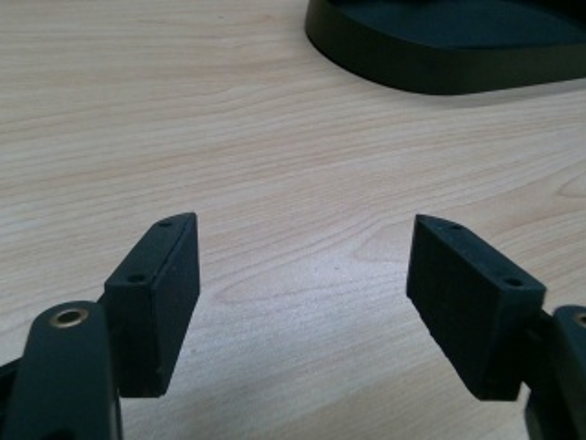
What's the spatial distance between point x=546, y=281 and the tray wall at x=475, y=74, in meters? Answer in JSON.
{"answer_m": 0.148}

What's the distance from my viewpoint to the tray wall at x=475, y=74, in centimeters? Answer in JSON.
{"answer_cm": 26.2}

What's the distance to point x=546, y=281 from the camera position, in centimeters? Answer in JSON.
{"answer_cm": 17.6}

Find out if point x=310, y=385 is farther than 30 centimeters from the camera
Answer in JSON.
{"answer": false}

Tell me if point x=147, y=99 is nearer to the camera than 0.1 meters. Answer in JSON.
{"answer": false}

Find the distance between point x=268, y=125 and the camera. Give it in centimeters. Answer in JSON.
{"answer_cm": 21.6}

